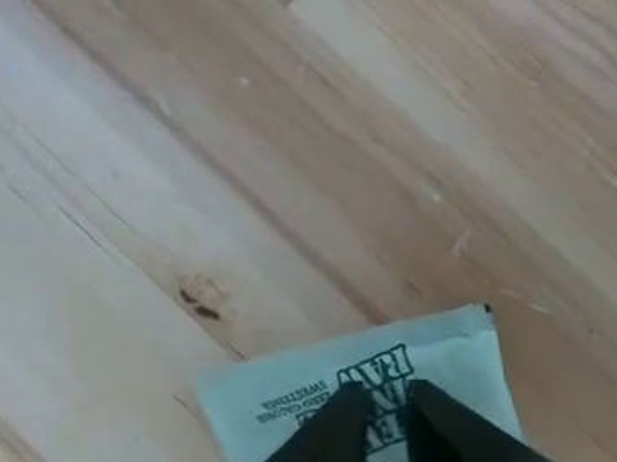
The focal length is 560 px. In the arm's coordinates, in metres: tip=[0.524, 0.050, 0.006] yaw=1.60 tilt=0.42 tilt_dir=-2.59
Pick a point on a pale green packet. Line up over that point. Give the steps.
Pale green packet: at (299, 399)
Where the gripper would land: (394, 403)
Gap right in the picture ~ -0.018 m
Gap up in the picture ~ 0.002 m
Picture right, in the arm's axes = (cos(yaw), sin(yaw)) = (cos(1.60), sin(1.60)) = (-0.029, 1.000)
Picture up, in the arm's axes = (-sin(yaw), cos(yaw)) = (-1.000, -0.029)
Move = gap right * picture right + gap up * picture up = -0.018 * (-0.029, 1.000) + 0.002 * (-1.000, -0.029) = (-0.001, -0.018) m
Goal = tip + move = (0.524, 0.050) + (-0.001, -0.018) = (0.523, 0.032) m
Length of the move = sqrt((-0.001)**2 + (-0.018)**2) = 0.018 m
Already lined up (within 0.02 m)? 0.018 < 0.02, so yes
